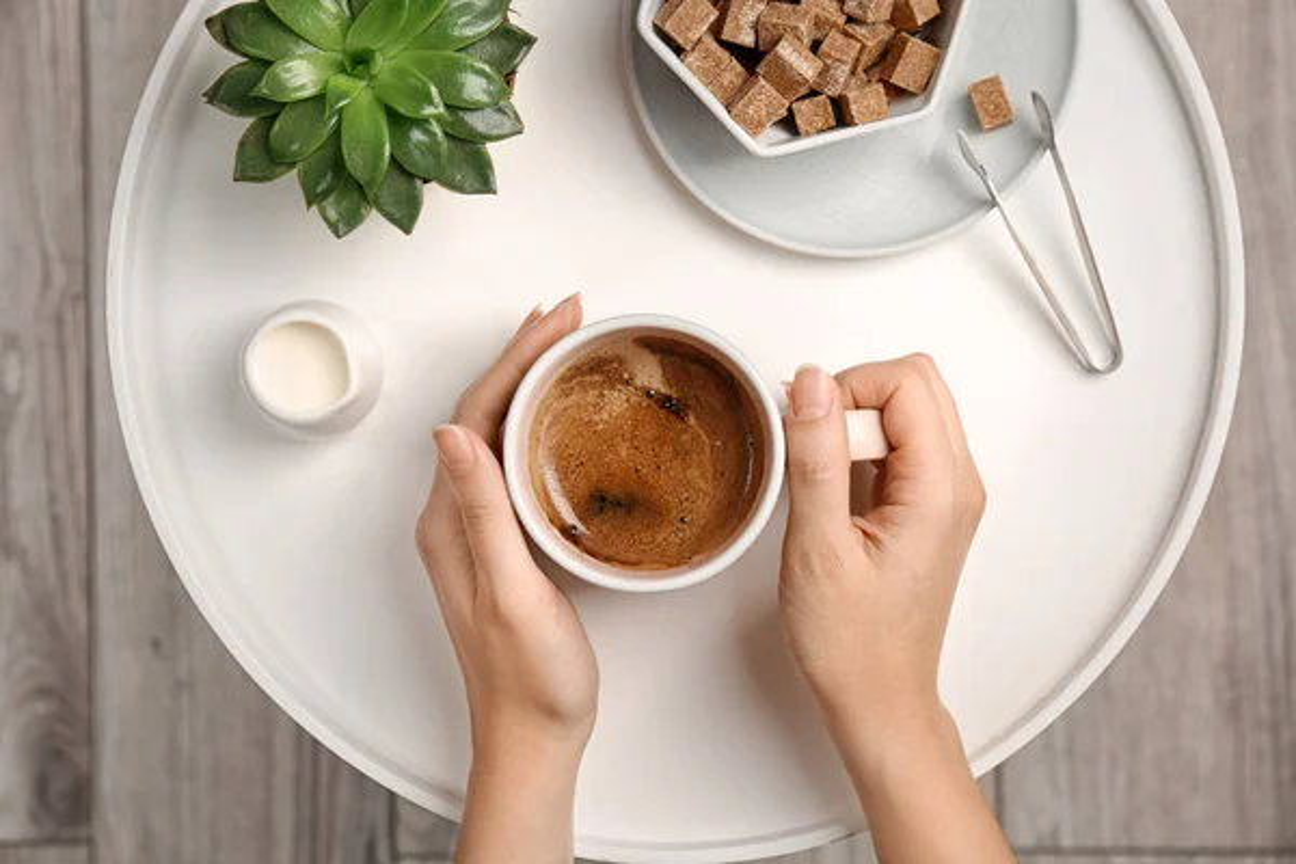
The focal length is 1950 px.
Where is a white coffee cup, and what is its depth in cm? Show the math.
Position in the image: (767, 424)
Endpoints: (504, 467), (880, 433)
Span in the image = sqrt((880 - 504)^2 + (467 - 433)^2) = 378 px
True span ≈ 12.8 cm
Depth = focal length * true span / span in the image = 1950 * 12.8 / 378 = 66.0 cm
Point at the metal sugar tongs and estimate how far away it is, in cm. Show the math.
Position in the image: (1081, 238)
Endpoints: (1031, 93), (1109, 372)
Span in the image = sqrt((1109 - 1031)^2 + (372 - 93)^2) = 290 px
True span ≈ 10.4 cm
Depth = focal length * true span / span in the image = 1950 * 10.4 / 290 = 69.9 cm
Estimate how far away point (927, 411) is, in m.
0.69
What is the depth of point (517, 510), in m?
0.66
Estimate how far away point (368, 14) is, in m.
0.65
